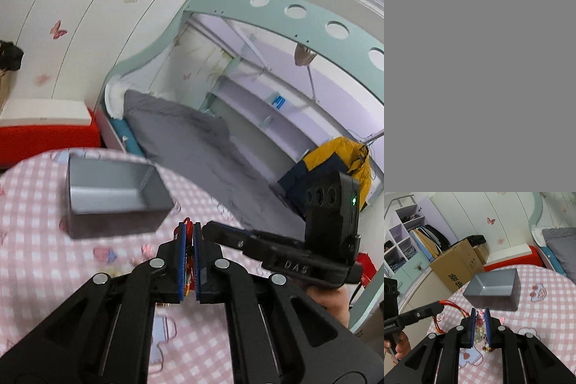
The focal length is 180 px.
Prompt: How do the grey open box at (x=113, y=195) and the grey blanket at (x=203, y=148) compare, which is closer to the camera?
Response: The grey open box is closer to the camera.

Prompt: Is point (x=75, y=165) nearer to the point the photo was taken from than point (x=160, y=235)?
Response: Yes.

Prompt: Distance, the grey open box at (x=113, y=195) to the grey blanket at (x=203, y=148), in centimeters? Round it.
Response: About 97 cm apart.

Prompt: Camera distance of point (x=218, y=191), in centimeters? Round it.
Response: It's roughly 92 cm from the lens.

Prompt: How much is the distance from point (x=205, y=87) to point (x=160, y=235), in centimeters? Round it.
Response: About 183 cm apart.

